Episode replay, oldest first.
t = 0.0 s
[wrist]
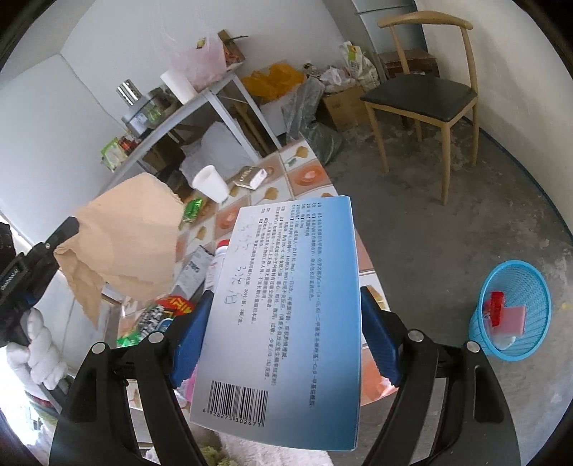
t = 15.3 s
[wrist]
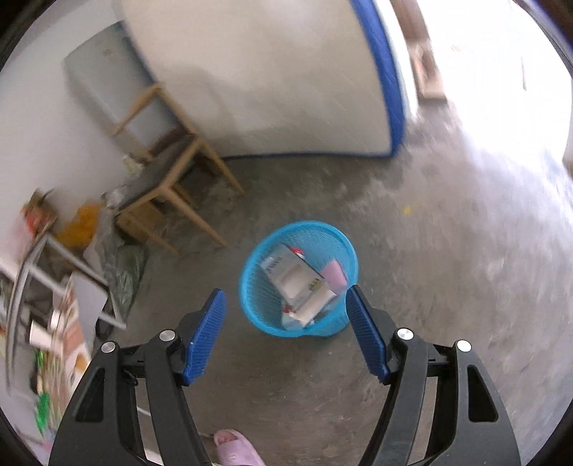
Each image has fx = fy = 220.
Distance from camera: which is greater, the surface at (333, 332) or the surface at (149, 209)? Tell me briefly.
I'd go with the surface at (149, 209).
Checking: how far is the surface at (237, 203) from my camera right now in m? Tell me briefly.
Maybe 1.083 m.
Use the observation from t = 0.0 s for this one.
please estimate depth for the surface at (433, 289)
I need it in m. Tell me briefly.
0.602 m.
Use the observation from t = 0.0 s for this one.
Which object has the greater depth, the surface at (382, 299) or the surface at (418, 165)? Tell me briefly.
That's the surface at (418, 165).
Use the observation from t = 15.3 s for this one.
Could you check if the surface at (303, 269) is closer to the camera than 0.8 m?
yes
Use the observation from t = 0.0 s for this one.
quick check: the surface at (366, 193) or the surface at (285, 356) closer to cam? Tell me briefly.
Closer: the surface at (285, 356)
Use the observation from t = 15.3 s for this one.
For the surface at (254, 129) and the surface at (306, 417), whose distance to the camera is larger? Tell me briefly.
That's the surface at (254, 129).
